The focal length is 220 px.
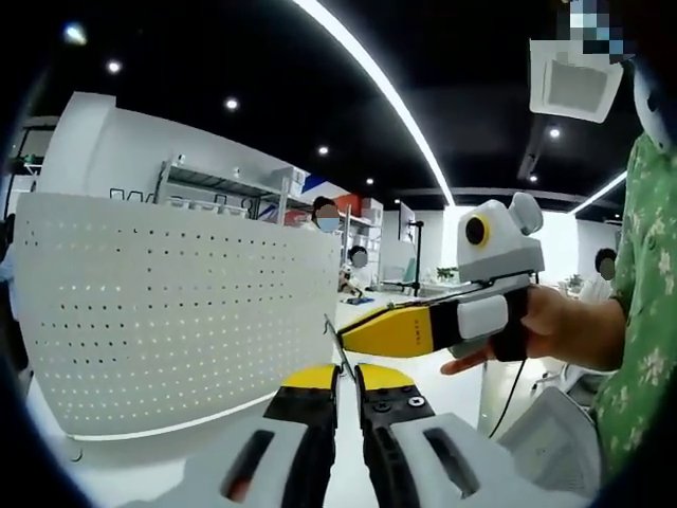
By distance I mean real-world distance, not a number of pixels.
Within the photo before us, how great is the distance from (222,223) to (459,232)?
327mm

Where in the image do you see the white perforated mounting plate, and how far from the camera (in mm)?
[159, 307], 231 mm

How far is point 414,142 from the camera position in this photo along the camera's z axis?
3.115 metres

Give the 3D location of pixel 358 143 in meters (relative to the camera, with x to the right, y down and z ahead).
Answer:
(0.231, -1.918, 3.349)

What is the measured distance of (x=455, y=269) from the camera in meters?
3.666

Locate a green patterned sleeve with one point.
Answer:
(645, 318)

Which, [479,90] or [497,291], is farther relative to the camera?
[479,90]

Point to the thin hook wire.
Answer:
[339,347]

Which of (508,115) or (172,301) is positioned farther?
(508,115)

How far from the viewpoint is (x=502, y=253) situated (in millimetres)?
135

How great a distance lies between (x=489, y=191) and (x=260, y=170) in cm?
464.2

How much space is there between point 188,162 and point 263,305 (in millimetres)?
2721

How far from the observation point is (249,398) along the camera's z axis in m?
0.360

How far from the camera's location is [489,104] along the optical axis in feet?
5.809

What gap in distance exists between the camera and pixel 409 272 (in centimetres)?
218.8

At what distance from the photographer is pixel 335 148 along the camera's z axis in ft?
11.671

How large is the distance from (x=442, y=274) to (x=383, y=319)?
4.082m

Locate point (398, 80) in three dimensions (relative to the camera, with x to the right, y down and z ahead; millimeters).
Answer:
(588, -1938, 1806)

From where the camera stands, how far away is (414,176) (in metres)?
4.446

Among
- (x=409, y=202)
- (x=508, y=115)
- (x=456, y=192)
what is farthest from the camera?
(x=409, y=202)
